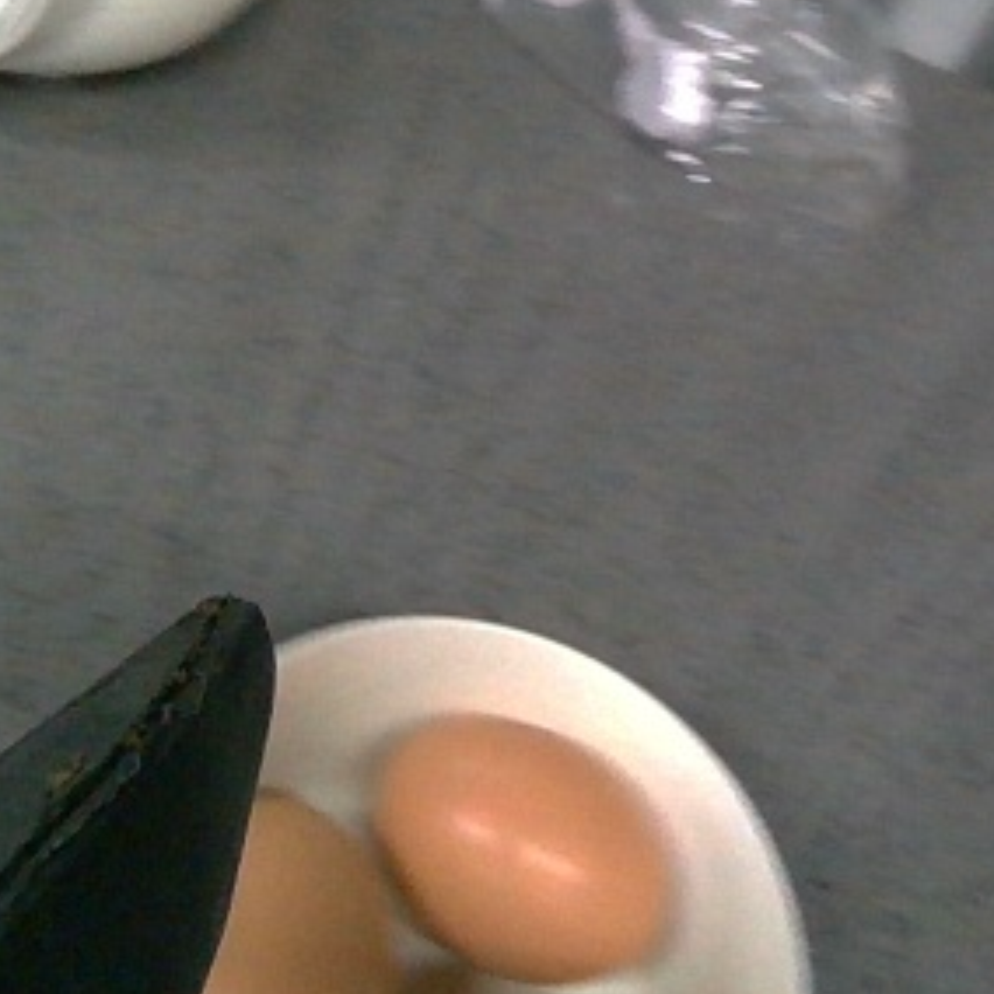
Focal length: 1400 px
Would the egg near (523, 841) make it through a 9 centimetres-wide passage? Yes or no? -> yes
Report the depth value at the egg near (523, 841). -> 24.3 centimetres
